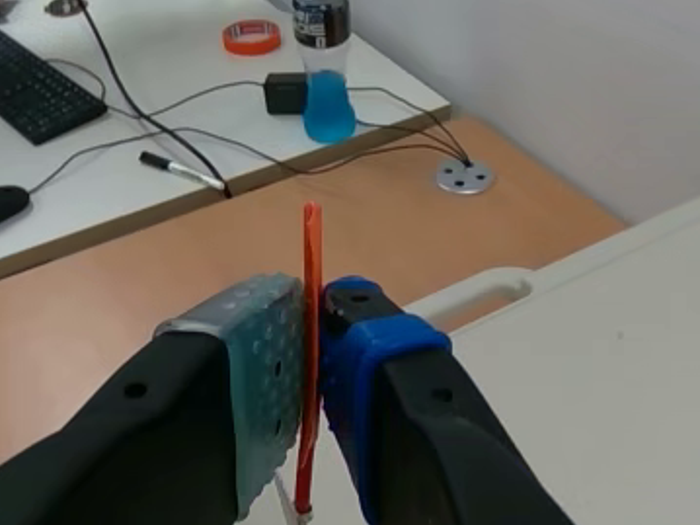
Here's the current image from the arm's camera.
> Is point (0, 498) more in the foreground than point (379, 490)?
yes
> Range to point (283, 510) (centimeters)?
37 cm
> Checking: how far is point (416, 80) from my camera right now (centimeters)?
112 cm
